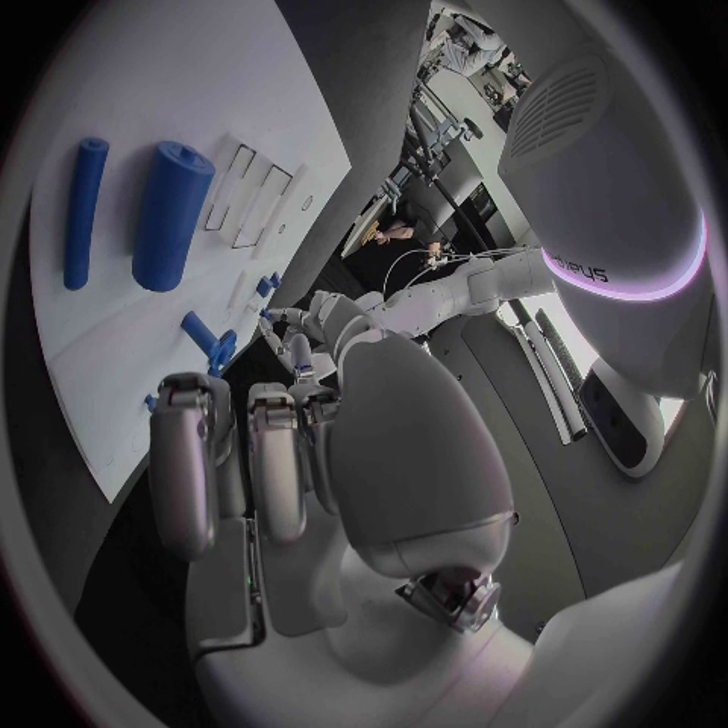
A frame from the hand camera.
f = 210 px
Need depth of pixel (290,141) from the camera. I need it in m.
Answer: ~0.135 m.
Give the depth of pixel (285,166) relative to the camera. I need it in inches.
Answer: ~6.2 in.
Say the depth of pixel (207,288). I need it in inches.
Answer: ~6.7 in.
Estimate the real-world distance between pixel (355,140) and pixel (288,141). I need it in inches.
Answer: ~6.7 in.
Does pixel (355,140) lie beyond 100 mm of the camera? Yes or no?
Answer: Yes.
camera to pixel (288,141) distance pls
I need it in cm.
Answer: ~13.4 cm.
